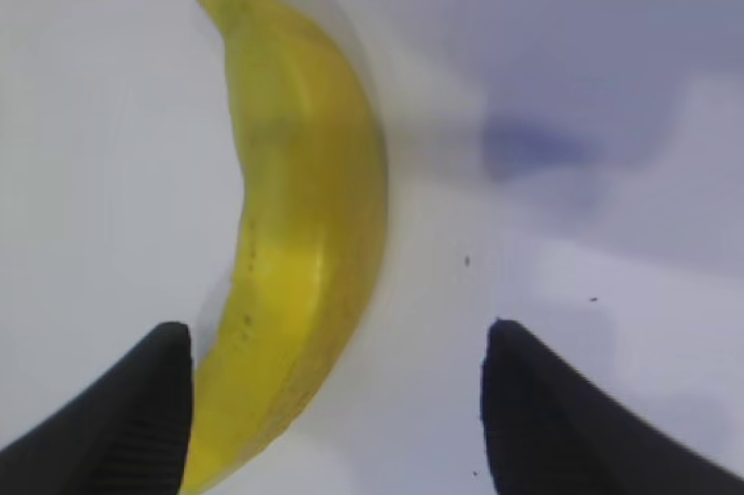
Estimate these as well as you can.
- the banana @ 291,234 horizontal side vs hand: left
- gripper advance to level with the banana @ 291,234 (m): 0.04
